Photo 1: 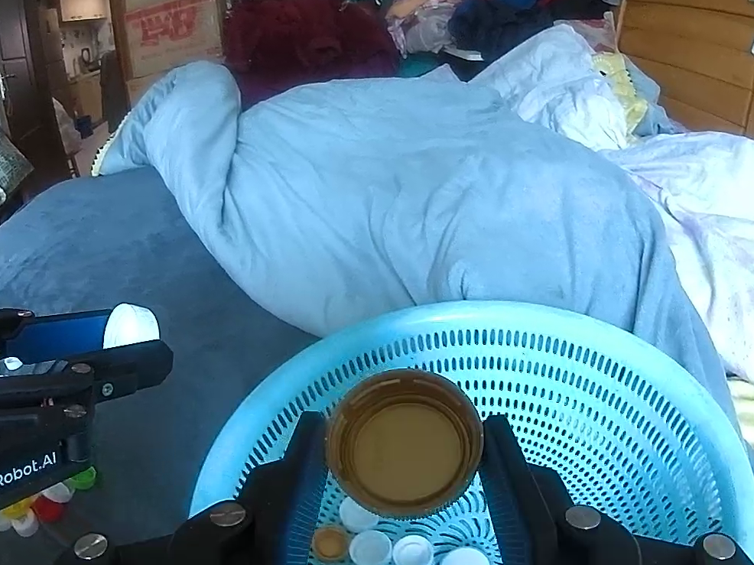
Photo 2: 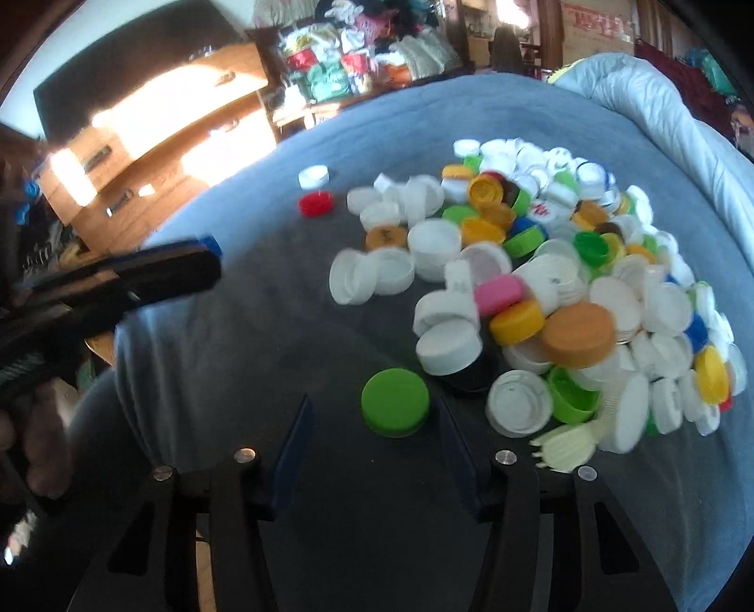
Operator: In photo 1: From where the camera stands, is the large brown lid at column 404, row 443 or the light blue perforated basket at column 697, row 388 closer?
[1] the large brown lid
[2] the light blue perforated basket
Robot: [1] the large brown lid
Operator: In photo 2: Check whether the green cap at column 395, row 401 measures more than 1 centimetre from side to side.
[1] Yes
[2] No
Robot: [1] Yes
